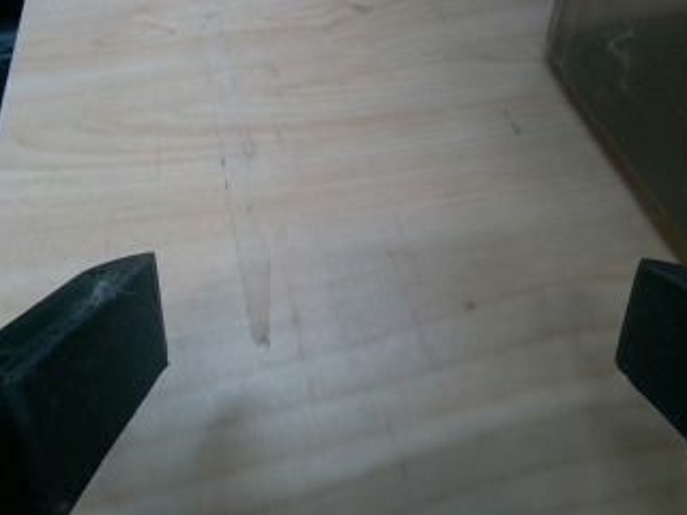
closer to camera: the spot at x=179, y=477 or the spot at x=572, y=89?

the spot at x=179, y=477

Could you check which is nearer to the camera, the spot at x=552, y=256 or the spot at x=119, y=402?

the spot at x=119, y=402

is the spot at x=378, y=430 behind the spot at x=381, y=174 depth-wise

no

Distance from the spot at x=378, y=430 to the spot at x=119, y=402, in metres?

0.058 m

Distance of the spot at x=230, y=486 from the lens, in metres?

0.102 m

What's the straight distance from the spot at x=381, y=174 over to the spot at x=179, y=477, in metres?

0.100 m

Tell me how far it is between the spot at x=572, y=89 and the spot at x=552, y=256. Answer in metres.

0.074 m

